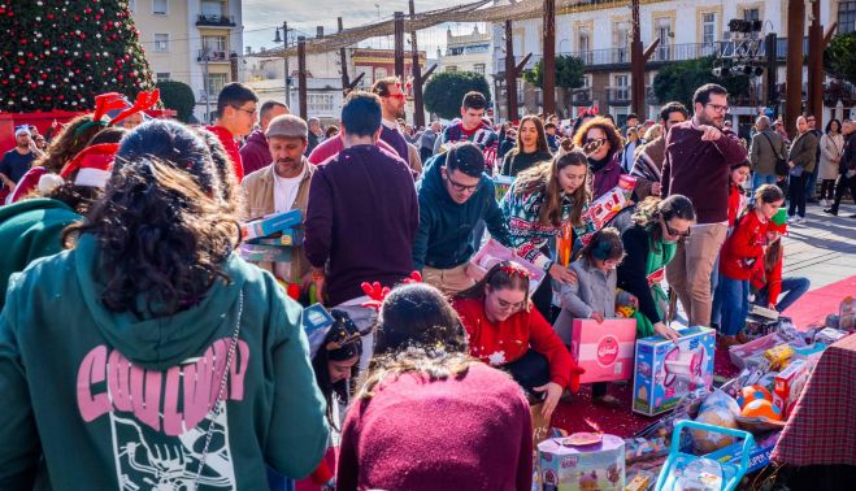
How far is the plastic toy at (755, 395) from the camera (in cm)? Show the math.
Opposite edges: (738, 400), (772, 395)
Actual size ≈ 17.8 cm
Size in the image = √((772 - 738)² + (400 - 395)²) = 34 px
Focal length ≈ 850 px
Depth = focal length × actual size / size in the image = 850 × 17.8 / 34 = 445.0 cm
